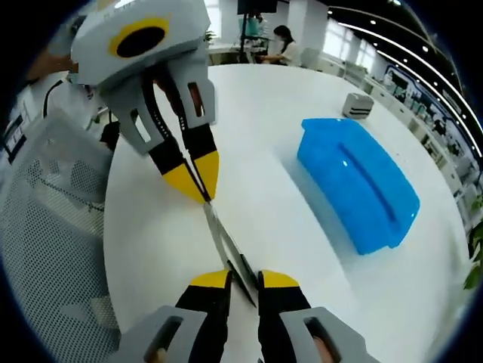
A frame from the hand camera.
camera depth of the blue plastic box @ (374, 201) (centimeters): 17
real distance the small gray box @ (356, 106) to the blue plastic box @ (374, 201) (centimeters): 26
